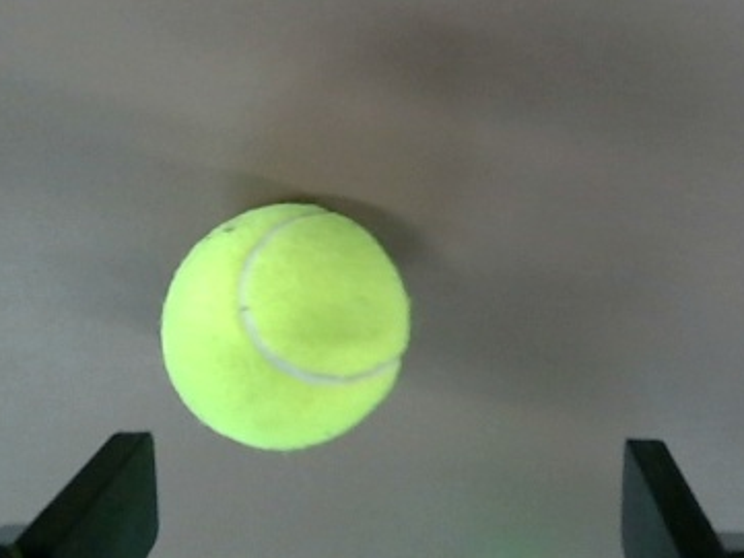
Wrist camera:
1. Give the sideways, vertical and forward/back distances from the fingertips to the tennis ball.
Left 27 mm, up 25 mm, forward 24 mm
